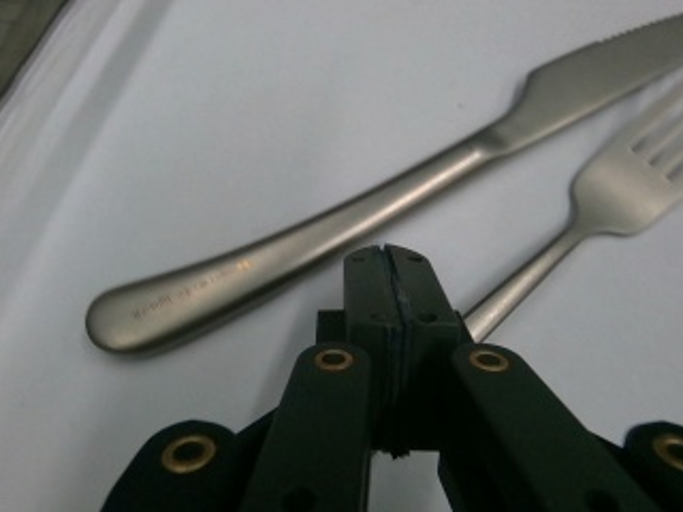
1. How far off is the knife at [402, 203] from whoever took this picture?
12.3 centimeters
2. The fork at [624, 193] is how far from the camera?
12.9 centimeters
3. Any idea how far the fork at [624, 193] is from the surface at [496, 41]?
6.4 centimeters
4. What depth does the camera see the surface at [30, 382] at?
10.7 centimeters
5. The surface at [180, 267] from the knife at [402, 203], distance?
6.0 centimeters
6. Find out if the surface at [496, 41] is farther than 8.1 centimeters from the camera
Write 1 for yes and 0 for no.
1
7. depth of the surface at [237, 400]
10.6 centimeters
